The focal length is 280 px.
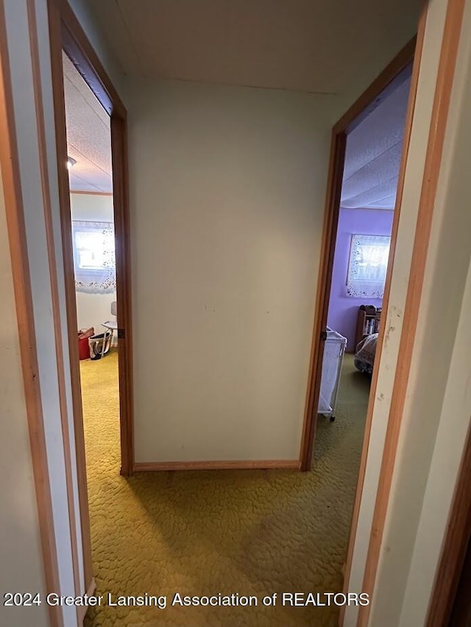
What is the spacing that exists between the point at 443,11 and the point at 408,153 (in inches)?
12.2

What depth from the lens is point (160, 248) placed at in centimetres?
166

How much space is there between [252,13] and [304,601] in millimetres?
2432

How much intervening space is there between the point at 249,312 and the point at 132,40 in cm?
143

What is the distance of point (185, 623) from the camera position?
44.4 inches

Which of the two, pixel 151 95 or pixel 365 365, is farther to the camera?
pixel 365 365

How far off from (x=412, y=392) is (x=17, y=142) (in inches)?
48.3

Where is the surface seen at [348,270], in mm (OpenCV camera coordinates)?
(1828, -703, 4500)

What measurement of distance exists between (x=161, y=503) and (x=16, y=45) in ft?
6.69

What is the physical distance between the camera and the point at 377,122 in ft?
5.89

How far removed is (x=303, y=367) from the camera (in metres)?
1.88

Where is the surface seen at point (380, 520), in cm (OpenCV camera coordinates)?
(46, 66, 89)

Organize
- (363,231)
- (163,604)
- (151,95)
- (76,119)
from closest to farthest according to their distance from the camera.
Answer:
(163,604)
(151,95)
(76,119)
(363,231)

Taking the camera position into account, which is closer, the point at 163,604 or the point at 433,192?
the point at 433,192

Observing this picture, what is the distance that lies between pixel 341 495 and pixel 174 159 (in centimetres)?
228

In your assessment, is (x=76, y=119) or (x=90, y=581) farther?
(x=76, y=119)

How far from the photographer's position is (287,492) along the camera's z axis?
1786 millimetres

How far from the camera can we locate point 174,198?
1.61 meters

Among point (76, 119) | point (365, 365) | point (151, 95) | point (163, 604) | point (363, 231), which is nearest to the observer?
point (163, 604)

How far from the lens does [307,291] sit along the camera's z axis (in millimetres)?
1787

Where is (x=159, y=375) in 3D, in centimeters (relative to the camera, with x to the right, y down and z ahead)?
(-49, 40, 180)

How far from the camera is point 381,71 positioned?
3.92 ft

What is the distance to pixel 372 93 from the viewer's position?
1.22m
